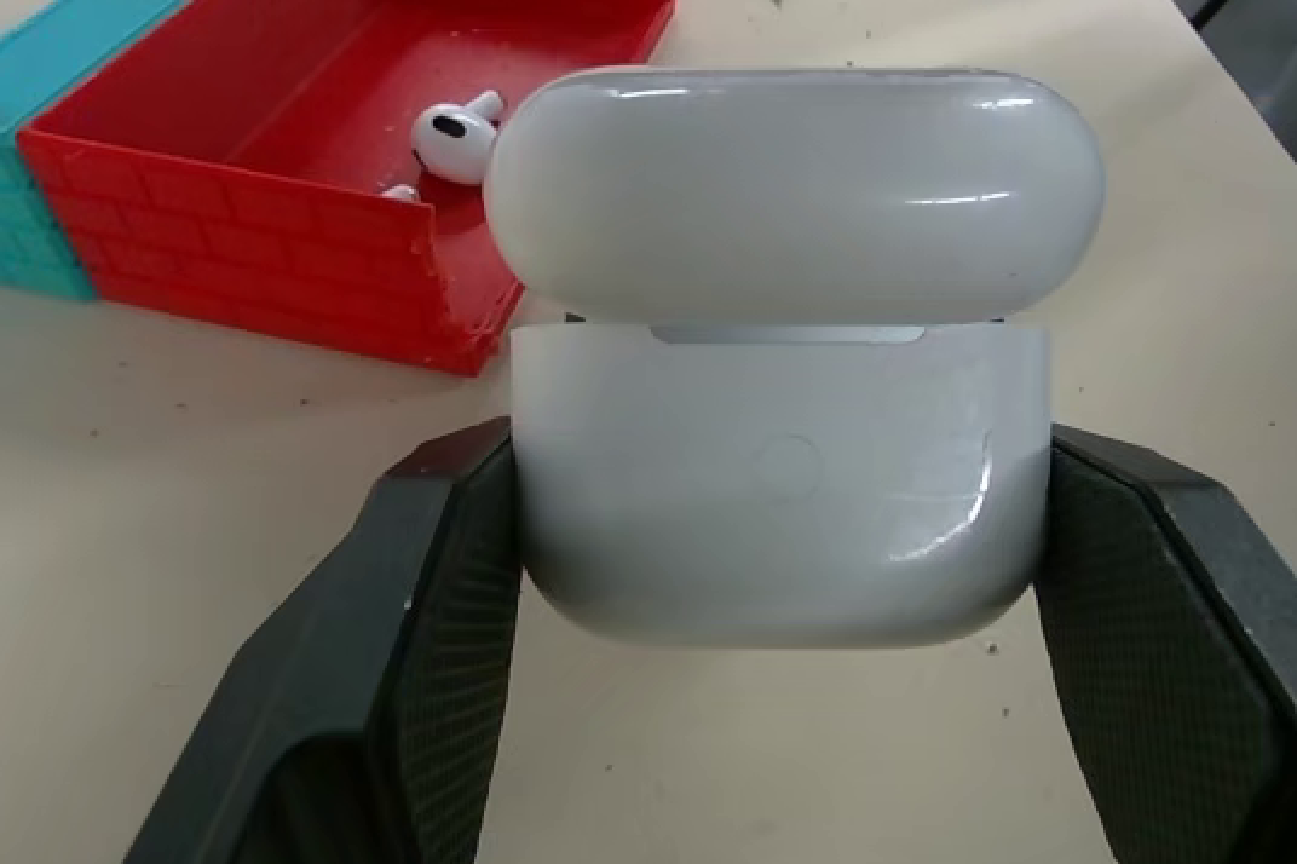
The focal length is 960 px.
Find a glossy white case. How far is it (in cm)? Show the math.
Pixel: (751, 485)
Endpoints: (521, 485), (1044, 485)
Size in the image = 1044 - 521 = 523 px
Actual size ≈ 4.9 cm
Depth = focal length × actual size / size in the image = 960 × 4.9 / 523 = 9.0 cm
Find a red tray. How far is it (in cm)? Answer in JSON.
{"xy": [214, 170], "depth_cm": 17.0}
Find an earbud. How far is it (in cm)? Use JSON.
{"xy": [451, 134], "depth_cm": 23.9}
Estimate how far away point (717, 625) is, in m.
0.085
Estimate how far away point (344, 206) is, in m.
0.169
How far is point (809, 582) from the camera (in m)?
0.084
